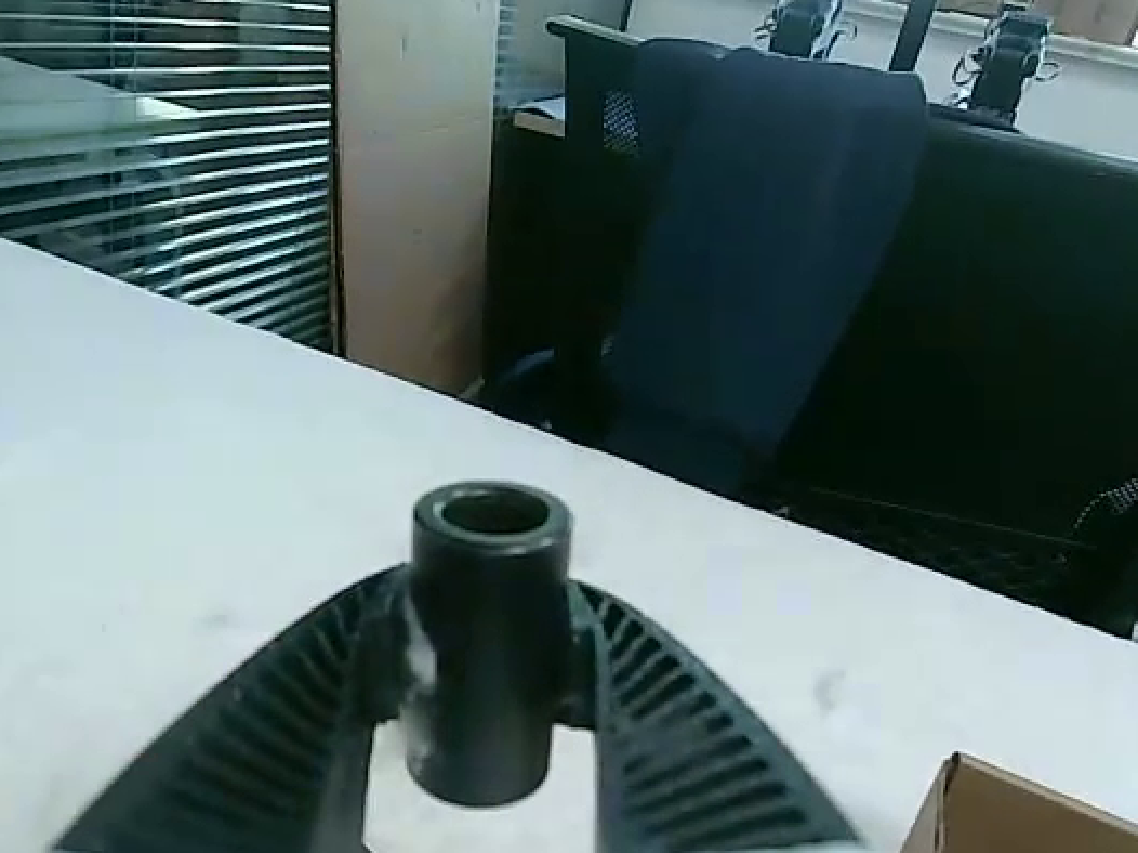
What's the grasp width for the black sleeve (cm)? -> 2.1 centimeters.
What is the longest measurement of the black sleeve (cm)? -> 4.3 centimeters.
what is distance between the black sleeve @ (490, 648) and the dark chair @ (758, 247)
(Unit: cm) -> 50.1 centimeters.
